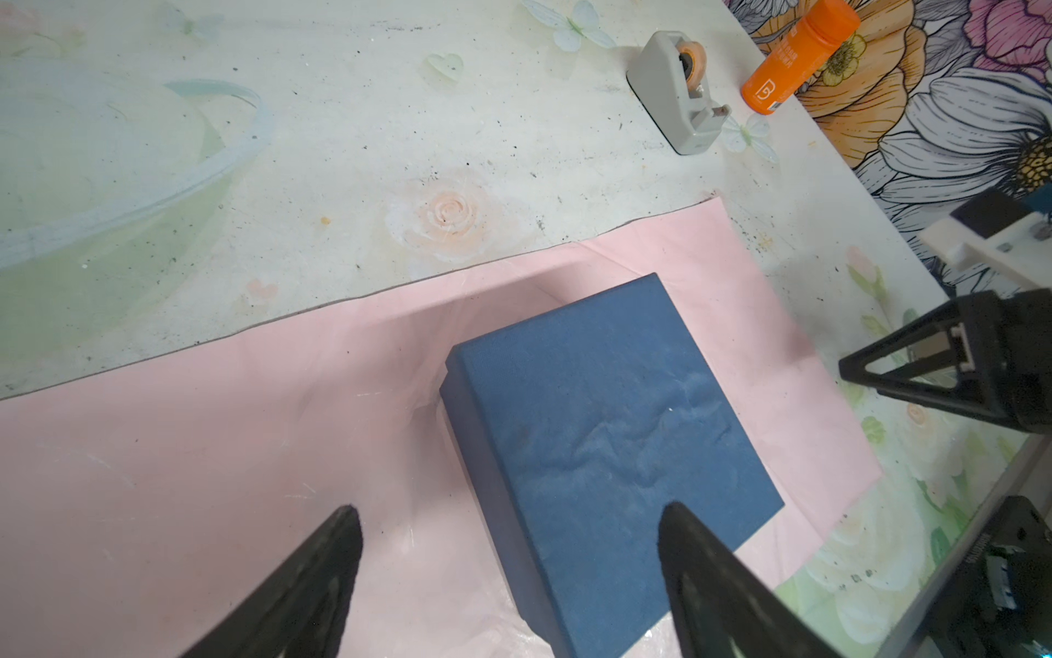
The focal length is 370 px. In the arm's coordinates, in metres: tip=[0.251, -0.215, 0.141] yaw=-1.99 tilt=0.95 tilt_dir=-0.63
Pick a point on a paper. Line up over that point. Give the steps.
Paper: pixel (177, 464)
Going straight down, the gripper lands at: (444, 521)
Gap right in the picture ~ -0.131 m
Gap up in the picture ~ 0.025 m
Picture right, in the arm's axes = (cos(yaw), sin(yaw)) = (cos(-1.99), sin(-1.99)) = (-0.407, -0.913)
Picture up, in the arm's axes = (-sin(yaw), cos(yaw)) = (0.913, -0.407)
Move = gap right * picture right + gap up * picture up = -0.131 * (-0.407, -0.913) + 0.025 * (0.913, -0.407) = (0.076, 0.109) m
Target = tip + move = (0.251, -0.215) + (0.076, 0.109) = (0.327, -0.106) m
Length of the move = sqrt(0.076**2 + 0.109**2) = 0.133 m
Already lined up (within 0.02 m)? 0.133 >= 0.02, so no
